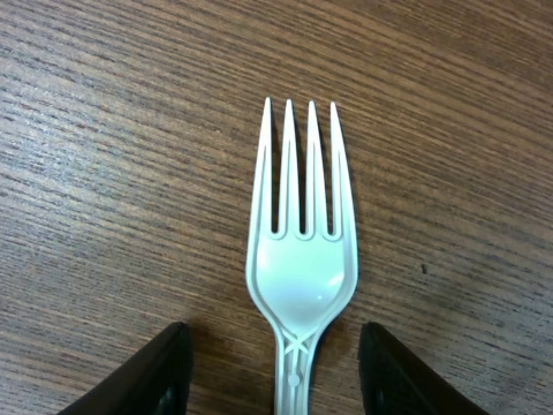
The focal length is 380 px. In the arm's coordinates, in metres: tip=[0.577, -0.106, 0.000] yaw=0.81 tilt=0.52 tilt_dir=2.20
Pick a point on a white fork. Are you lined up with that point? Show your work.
White fork: pixel (300, 264)
Spot straight below the gripper: (274, 335)
Gap right in the picture ≈ 0.007 m
Gap up in the picture ≈ 0.019 m
Picture right, in the arm's axes = (cos(yaw), sin(yaw)) = (cos(0.81), sin(0.81)) = (0.689, 0.724)
Picture up, in the arm's axes = (-sin(yaw), cos(yaw)) = (-0.724, 0.689)
Move = gap right · picture right + gap up · picture up = 0.007 · (0.689, 0.724) + 0.019 · (-0.724, 0.689) = (-0.009, 0.018) m
Goal = tip + move = (0.577, -0.106) + (-0.009, 0.018) = (0.568, -0.088) m
Length of the move = √((-0.009)² + 0.018²) = 0.02012 m
Lined up (within 0.02 m)? 0.02012 ≥ 0.02, so no
